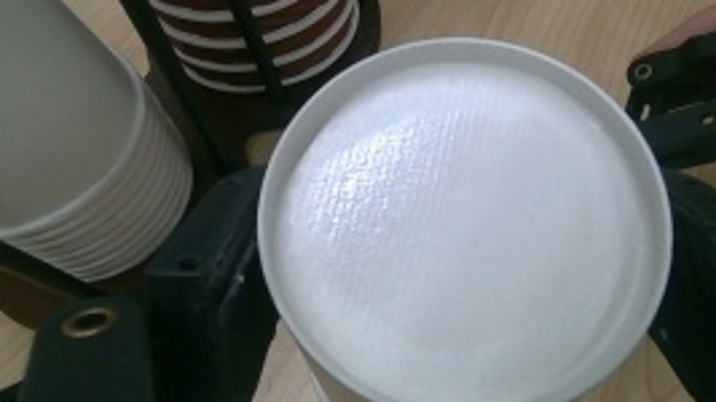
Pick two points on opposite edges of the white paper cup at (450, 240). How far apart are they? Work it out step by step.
Actual size ≈ 5.3 cm
Opposite edges: (311, 101), (594, 383)
Size in pixels = √((594 − 311)² + (383 − 101)²) = 400 px
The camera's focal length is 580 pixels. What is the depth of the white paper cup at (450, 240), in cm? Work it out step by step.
Distance = focal length × actual size ÷ size in pixels = 580 × 5.3 ÷ 400 = 7.7 cm
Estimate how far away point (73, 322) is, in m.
0.065
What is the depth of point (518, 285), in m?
0.074
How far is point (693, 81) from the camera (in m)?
0.173
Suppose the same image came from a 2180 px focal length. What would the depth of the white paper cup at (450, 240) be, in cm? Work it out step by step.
Distance = focal length × actual size ÷ size in pixels = 2180 × 5.3 ÷ 400 = 28.9 cm
